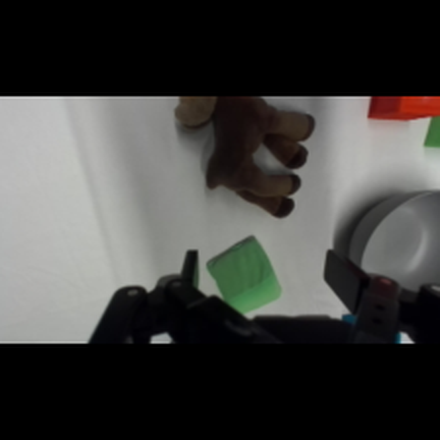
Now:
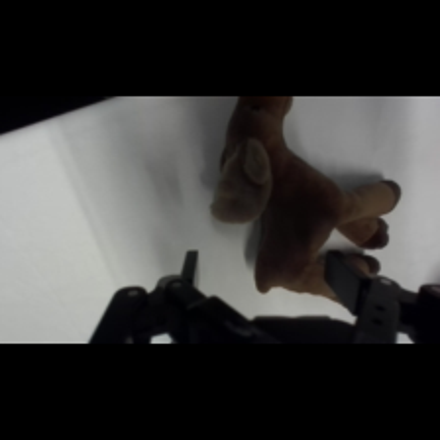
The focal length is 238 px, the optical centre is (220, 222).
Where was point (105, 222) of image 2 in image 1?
[93, 128]
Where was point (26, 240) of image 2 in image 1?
[25, 137]
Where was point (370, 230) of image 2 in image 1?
[294, 150]
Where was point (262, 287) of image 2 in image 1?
[211, 183]
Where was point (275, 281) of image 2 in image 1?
[221, 176]
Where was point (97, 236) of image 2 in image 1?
[85, 140]
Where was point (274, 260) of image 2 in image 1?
[221, 159]
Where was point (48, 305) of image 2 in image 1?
[35, 199]
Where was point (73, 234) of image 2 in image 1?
[66, 136]
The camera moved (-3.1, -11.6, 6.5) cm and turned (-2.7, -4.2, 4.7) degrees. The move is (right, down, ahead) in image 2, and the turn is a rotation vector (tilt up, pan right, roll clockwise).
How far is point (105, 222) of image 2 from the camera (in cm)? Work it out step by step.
In image 1: (93, 128)
Lens distortion: small
Without the rotation = (93, 128) rotated by (2.7, 4.2, -4.7) degrees = (105, 128)
Parallax in y = 128 - 222 = -94 px
Pixels from centre = 128 - 222 = -94 px
Depth = (focal length * move down - pixels from centre * move ahead) / parallax = (238 * (-11.6) - (-94) * 6.5) / (-94) = (-2760.8 - (-611)) / (-94) = -2149.8 / (-94) = 22.9 cm
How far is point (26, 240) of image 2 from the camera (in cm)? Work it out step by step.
In image 1: (25, 137)
Lens distortion: small
Without the rotation = (25, 137) rotated by (2.7, 4.2, -4.7) degrees = (43, 144)
Parallax in y = 144 - 240 = -96 px
Pixels from centre = 144 - 222 = -78 px
Depth = (focal length * move down - pixels from centre * move ahead) / parallax = (238 * (-11.6) - (-78) * 6.5) / (-96) = (-2760.8 - (-507)) / (-96) = -2253.8 / (-96) = 23.5 cm
